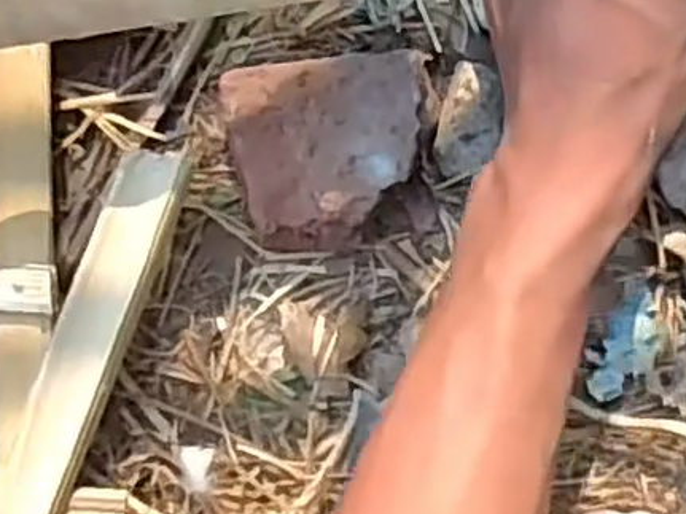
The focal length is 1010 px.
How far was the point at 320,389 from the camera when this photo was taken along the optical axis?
1.456 ft

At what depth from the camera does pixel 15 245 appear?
0.42 m

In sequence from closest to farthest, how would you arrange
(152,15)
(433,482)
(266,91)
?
1. (433,482)
2. (152,15)
3. (266,91)

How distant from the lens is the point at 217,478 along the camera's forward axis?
1.468 ft

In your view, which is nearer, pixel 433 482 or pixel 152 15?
pixel 433 482

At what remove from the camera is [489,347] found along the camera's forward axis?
28.5cm

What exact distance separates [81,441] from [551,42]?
0.24m

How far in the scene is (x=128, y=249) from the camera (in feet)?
1.32

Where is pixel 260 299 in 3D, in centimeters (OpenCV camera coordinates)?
(-3.4, 1.8, 44.6)

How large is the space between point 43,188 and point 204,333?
3.50 inches

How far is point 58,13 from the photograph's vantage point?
1.119 feet

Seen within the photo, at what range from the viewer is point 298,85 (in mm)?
405

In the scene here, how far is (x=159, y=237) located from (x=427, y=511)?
0.576 ft

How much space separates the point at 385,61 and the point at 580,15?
0.13 metres

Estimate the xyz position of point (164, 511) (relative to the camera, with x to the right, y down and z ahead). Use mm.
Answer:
(-74, 108, 454)

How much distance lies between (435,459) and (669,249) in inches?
7.58

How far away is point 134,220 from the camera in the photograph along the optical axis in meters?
0.40

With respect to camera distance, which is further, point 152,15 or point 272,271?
point 272,271

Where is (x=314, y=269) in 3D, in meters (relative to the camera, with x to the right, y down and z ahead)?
(-0.011, 0.005, 0.445)

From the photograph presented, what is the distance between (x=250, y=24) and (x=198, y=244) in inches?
3.84

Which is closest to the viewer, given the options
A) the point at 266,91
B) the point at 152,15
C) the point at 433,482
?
the point at 433,482

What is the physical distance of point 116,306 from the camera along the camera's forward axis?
16.02 inches
